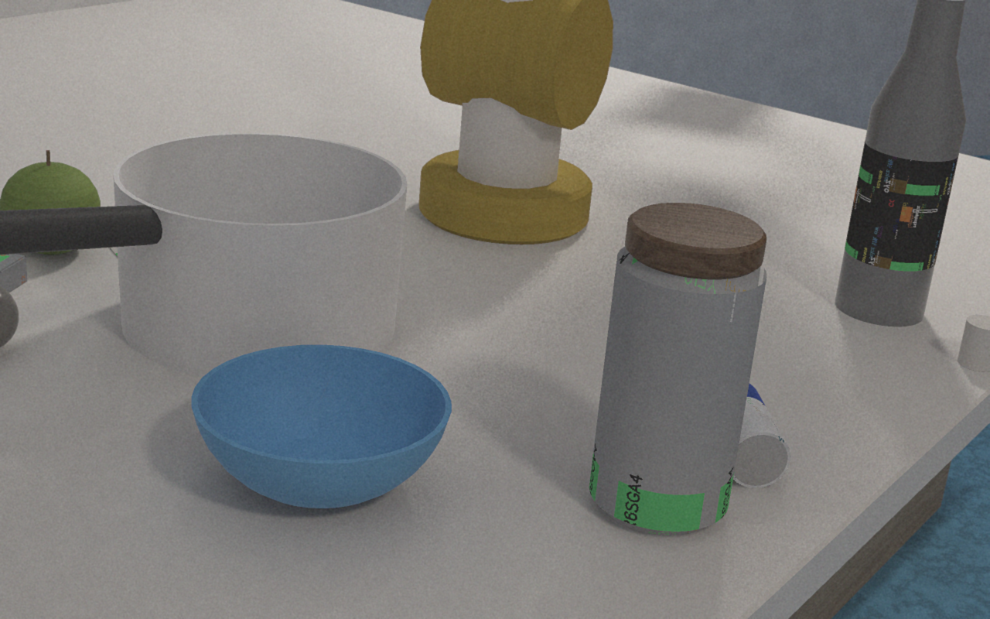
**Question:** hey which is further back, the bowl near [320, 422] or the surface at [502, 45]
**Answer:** The surface at [502, 45]

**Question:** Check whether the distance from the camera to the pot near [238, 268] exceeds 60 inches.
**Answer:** No

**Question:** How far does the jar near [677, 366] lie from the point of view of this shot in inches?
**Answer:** 25.7 inches

